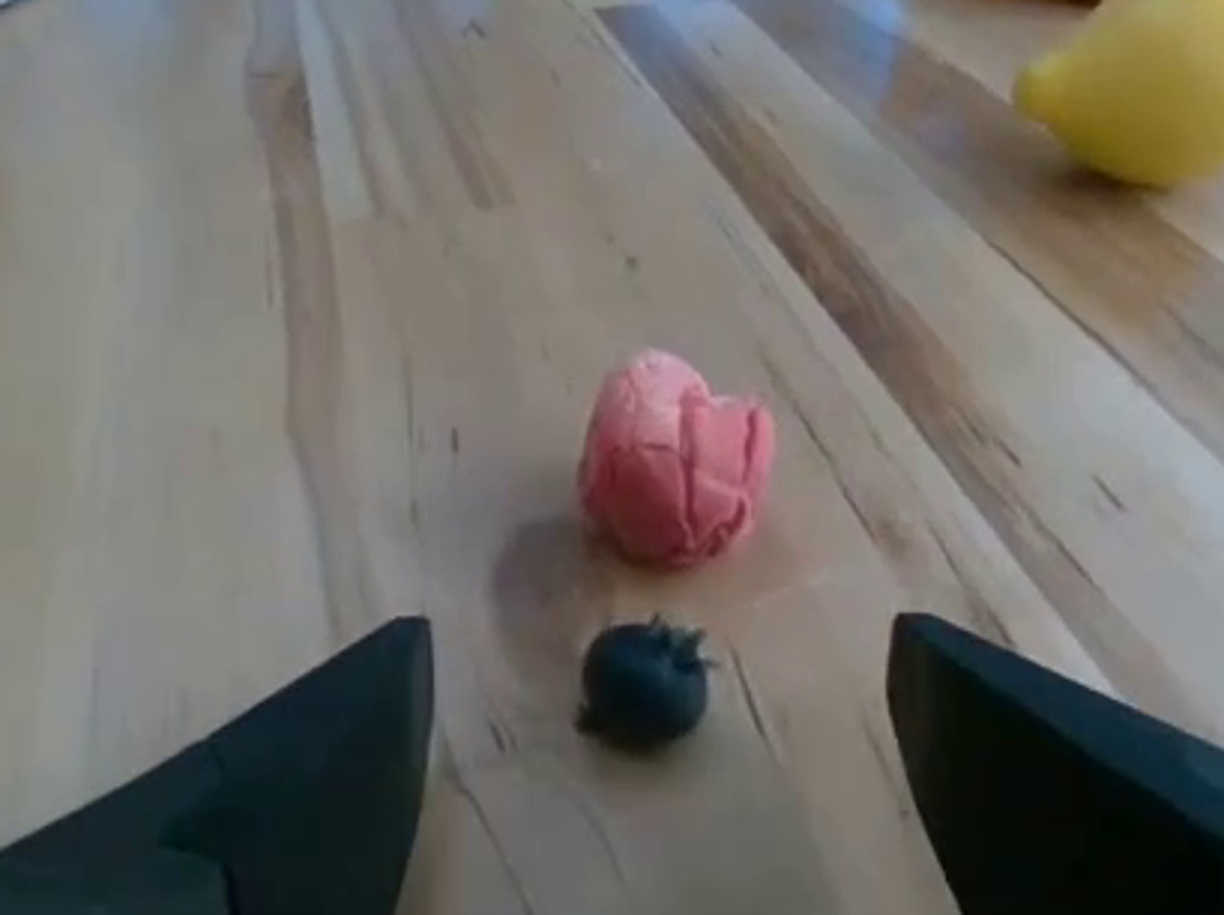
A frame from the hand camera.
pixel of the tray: Can't see any tray
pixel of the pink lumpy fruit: (674, 456)
